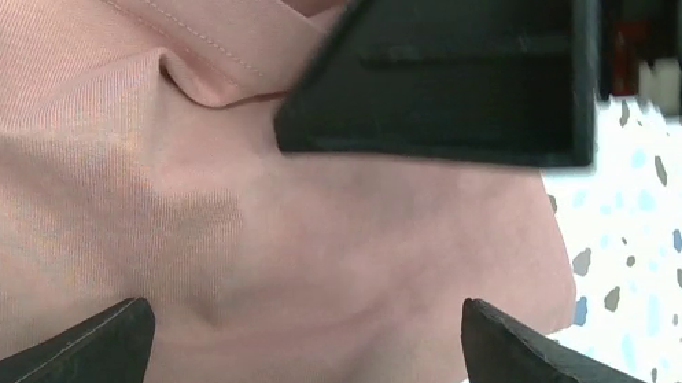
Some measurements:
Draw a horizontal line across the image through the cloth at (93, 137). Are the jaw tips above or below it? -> below
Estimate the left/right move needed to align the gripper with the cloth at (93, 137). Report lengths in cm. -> 5.0 centimetres to the left
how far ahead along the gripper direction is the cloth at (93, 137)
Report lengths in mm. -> 22 millimetres
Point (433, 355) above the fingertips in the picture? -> no
